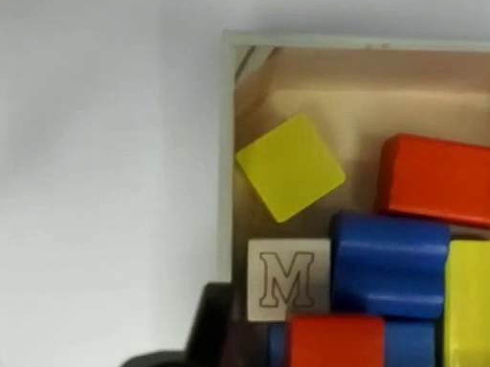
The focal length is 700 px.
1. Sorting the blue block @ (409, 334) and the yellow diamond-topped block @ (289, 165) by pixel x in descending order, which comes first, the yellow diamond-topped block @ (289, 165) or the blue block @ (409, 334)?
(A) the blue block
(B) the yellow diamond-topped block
(A) the blue block
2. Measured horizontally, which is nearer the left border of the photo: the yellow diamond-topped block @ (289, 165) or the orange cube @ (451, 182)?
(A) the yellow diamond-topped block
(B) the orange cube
(A) the yellow diamond-topped block
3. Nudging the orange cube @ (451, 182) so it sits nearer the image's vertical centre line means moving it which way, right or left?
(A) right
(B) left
(B) left
